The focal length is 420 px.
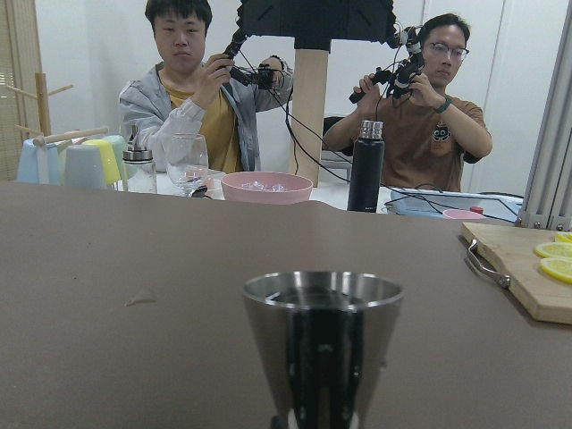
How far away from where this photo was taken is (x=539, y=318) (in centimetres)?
36.5

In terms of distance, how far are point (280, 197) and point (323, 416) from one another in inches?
26.22

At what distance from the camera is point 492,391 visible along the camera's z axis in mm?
278

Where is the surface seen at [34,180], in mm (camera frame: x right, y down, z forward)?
(-473, -67, 779)

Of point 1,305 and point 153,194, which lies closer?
point 1,305

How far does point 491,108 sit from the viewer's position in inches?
94.87

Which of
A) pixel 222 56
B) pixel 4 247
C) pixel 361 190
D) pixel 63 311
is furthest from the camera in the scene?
pixel 222 56

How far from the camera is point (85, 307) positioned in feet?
1.146

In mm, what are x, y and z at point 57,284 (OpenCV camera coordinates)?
(-211, 63, 384)

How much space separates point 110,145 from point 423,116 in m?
1.155

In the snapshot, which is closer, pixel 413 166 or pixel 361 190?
pixel 361 190

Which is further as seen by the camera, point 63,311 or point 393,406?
point 63,311

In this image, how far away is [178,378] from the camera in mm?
273

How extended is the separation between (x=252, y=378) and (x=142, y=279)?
180mm

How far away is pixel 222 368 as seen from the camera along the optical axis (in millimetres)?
284

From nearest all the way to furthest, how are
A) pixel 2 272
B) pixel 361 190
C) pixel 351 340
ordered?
pixel 351 340 < pixel 2 272 < pixel 361 190

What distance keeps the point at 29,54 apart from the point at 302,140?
4.874 feet

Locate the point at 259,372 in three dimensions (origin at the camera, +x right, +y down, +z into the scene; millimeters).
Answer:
(-18, 106, 284)

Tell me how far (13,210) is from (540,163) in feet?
2.460

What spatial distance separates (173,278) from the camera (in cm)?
40.9

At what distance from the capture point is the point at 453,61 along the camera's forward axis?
59.09 inches

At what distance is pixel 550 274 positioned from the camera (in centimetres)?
41.6

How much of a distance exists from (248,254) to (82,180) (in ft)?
1.514
